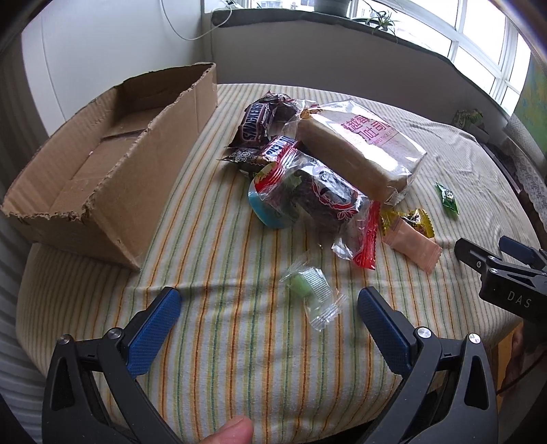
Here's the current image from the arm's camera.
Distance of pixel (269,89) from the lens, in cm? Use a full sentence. The estimated depth of pixel (269,89) from the camera is 28.3cm.
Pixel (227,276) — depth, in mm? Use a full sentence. In camera coordinates, pixel (227,276) has a depth of 114mm.
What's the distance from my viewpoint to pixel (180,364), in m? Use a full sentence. Measured from the camera, pixel (180,364) is 0.083m away.
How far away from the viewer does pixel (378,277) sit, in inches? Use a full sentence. The distance from the camera to pixel (378,277) is 4.6in.
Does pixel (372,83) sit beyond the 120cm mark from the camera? no
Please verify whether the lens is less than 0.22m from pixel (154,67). no
